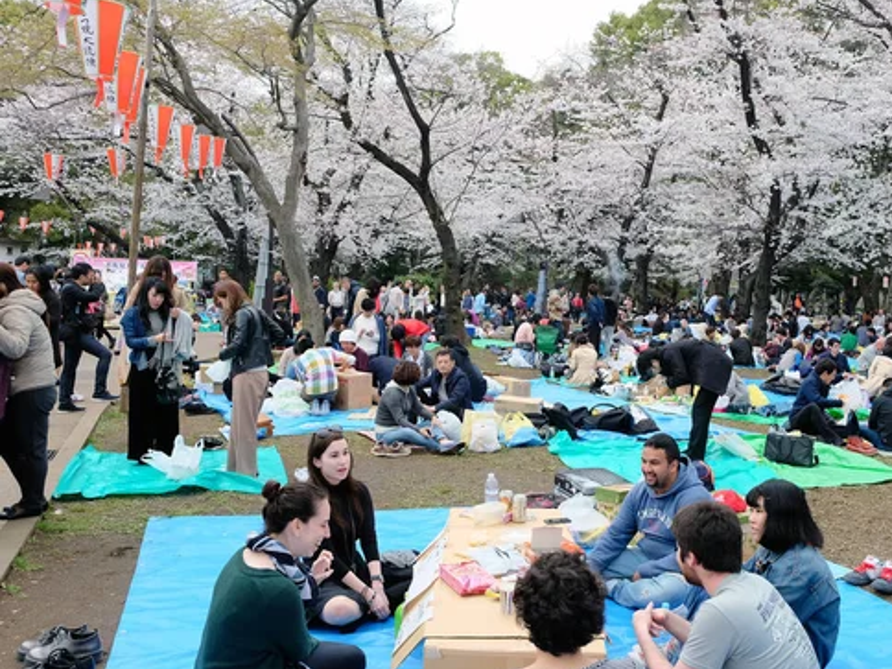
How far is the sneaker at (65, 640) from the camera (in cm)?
360.3
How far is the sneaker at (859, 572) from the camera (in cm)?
500.4
